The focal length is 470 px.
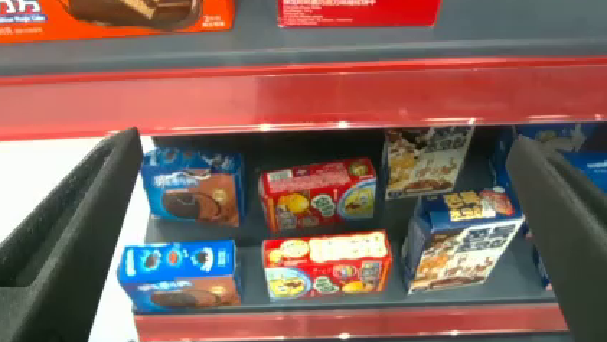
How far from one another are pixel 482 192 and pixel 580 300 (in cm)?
43.6

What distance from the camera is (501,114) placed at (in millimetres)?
287

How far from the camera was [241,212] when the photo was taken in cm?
63.0

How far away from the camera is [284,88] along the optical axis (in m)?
0.272

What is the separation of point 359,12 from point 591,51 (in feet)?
0.448

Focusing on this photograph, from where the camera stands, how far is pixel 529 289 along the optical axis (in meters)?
0.589

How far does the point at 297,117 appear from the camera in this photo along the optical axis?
0.922ft

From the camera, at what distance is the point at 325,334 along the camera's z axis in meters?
0.608

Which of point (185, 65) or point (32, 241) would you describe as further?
point (185, 65)

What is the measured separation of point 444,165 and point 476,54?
1.125 ft

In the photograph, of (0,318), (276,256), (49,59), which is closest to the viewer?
(0,318)

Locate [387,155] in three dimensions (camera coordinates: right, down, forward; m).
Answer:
(0.102, -0.019, 0.580)

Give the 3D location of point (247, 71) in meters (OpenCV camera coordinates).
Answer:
(-0.031, -0.056, 0.267)

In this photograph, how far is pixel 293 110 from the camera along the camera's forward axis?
0.913 ft

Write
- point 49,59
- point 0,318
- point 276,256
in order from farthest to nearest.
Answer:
point 276,256 > point 49,59 > point 0,318

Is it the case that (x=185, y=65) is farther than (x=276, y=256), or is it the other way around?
(x=276, y=256)

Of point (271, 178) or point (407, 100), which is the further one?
point (271, 178)

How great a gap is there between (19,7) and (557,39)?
0.308 m

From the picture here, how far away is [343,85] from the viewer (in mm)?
273

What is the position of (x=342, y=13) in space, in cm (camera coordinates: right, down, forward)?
(2.3, -9.1, 27.7)

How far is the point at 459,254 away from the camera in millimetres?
534

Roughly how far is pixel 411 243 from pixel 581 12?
31.6 centimetres

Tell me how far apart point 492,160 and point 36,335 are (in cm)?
65.6
